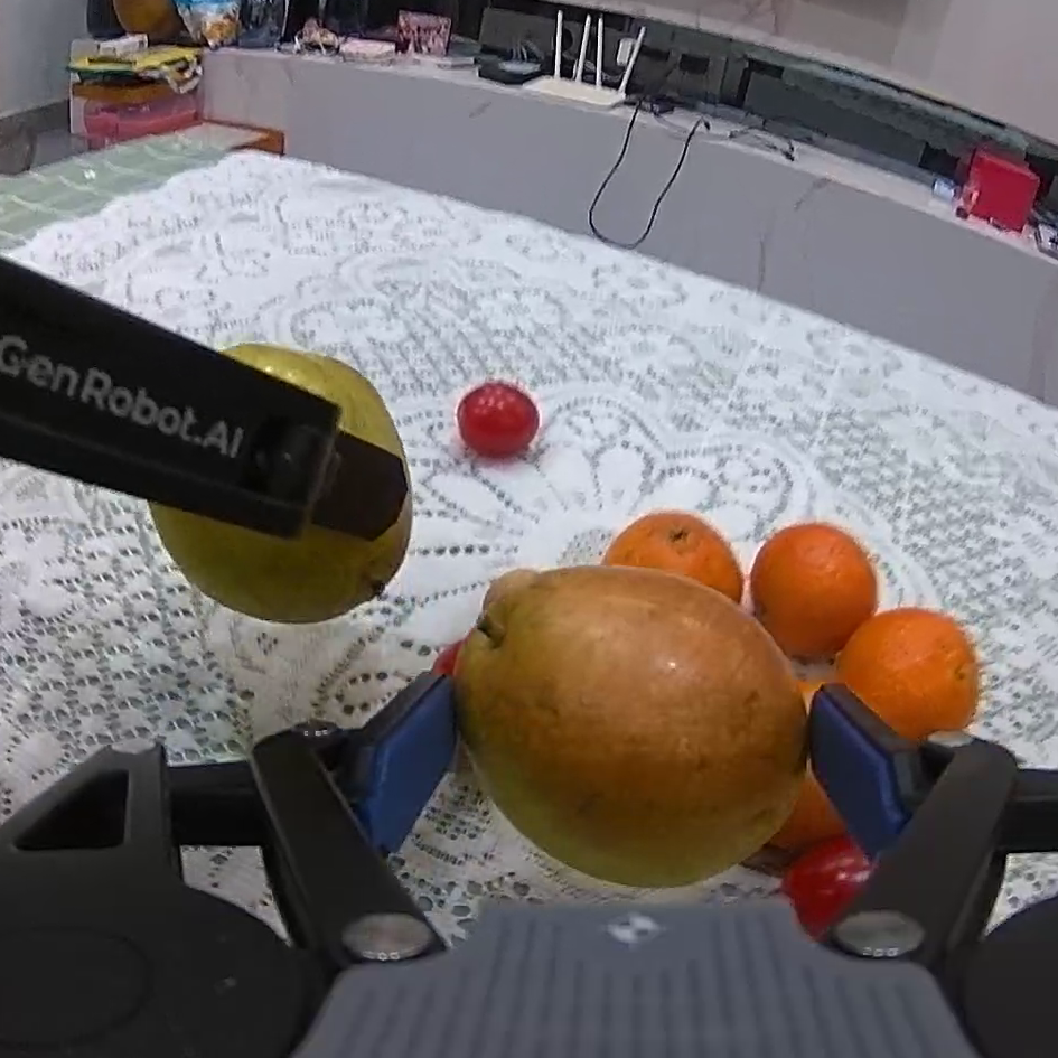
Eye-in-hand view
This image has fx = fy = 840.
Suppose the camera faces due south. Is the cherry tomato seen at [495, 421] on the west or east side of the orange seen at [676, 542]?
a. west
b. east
b
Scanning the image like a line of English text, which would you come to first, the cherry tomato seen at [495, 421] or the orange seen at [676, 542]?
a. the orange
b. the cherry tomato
b
